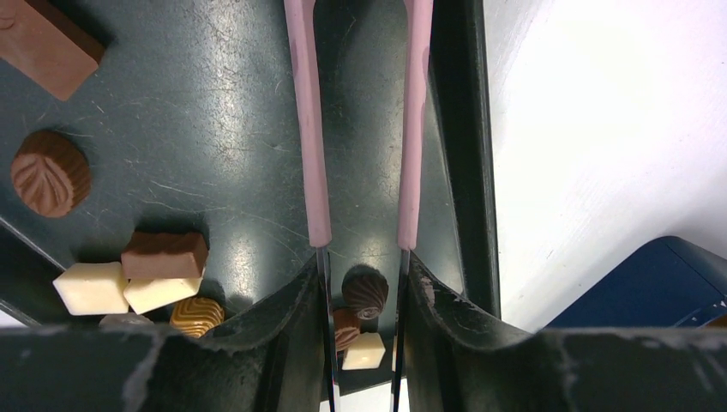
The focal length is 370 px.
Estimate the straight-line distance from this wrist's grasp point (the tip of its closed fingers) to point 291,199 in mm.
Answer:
60

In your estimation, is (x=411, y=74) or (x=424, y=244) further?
(x=424, y=244)

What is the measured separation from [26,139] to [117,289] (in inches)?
3.17

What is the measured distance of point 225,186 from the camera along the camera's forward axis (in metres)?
0.180

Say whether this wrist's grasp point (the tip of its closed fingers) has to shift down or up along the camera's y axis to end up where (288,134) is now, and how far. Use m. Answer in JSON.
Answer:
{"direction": "up", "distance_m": 0.052}

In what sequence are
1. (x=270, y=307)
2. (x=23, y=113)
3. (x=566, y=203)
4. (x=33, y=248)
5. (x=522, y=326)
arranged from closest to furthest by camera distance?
(x=270, y=307) < (x=23, y=113) < (x=33, y=248) < (x=566, y=203) < (x=522, y=326)

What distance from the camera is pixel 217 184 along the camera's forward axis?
178 millimetres

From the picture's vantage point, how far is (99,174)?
0.543 ft

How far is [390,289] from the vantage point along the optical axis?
24.7cm

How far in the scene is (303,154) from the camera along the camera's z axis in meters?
0.113

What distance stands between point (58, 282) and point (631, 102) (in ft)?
0.980

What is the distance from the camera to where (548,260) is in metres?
0.256

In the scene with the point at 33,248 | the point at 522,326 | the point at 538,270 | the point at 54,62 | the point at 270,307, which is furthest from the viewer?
the point at 522,326

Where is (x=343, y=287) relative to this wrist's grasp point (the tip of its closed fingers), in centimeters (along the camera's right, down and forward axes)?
(-1.5, 3.3, 8.9)

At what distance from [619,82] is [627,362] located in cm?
19.1

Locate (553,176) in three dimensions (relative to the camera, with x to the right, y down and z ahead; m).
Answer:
(0.104, -0.018, 0.209)

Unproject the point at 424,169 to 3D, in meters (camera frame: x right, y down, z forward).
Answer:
(0.028, -0.019, 0.191)

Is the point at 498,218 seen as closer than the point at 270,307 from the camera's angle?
No

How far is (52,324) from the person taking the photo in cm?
19.1

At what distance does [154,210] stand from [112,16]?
0.088 metres

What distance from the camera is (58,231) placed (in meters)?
0.180

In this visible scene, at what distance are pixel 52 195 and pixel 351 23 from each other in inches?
5.54

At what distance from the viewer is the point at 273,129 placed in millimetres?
165

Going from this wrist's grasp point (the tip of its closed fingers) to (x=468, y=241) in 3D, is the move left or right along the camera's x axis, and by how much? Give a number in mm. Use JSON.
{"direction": "right", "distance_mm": 60}

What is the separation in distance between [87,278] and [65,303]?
0.021 meters

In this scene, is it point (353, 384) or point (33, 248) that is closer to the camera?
point (33, 248)

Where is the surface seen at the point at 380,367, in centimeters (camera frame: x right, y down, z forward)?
(0.8, 12.0, 27.8)
